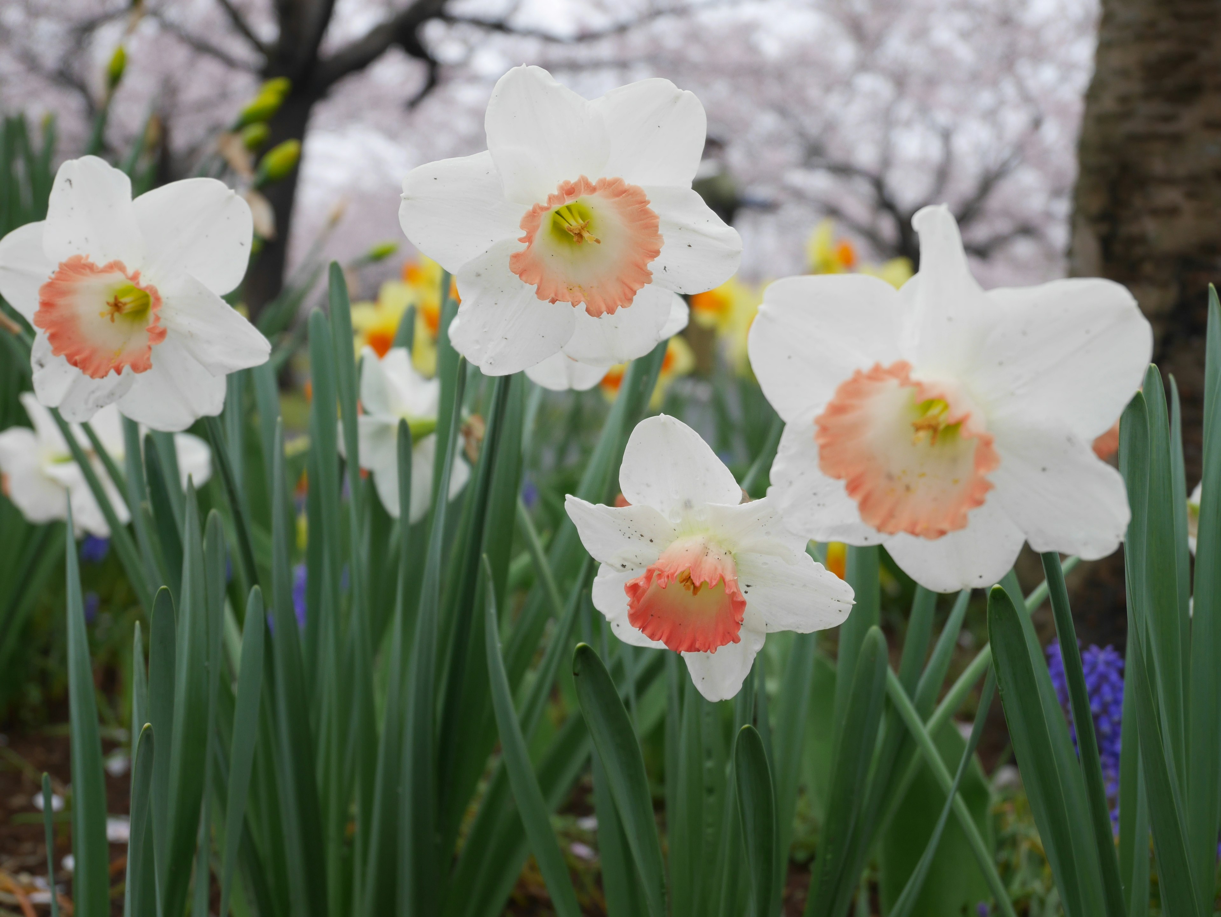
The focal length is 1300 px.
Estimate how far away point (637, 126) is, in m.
0.315
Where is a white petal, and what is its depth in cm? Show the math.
Pixel: (1064, 353)
Opposite edges: (971, 374), (1152, 338)
Size in pixels = sqrt((1152 - 971)^2 + (374 - 338)^2) = 185 px
Real size ≈ 3.9 cm
Distance from the camera = focal length * real size / size in pixels = 1300 * 3.9 / 185 = 27.4 cm
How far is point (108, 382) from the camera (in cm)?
34.4
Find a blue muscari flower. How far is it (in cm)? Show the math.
Pixel: (1099, 707)
Opposite edges: (1084, 651), (1116, 824)
Size in pixels = sqrt((1116 - 1084)^2 + (824 - 651)^2) = 176 px
Real size ≈ 6.4 cm
Distance from the camera = focal length * real size / size in pixels = 1300 * 6.4 / 176 = 47.3 cm
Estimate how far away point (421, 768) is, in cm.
37.5
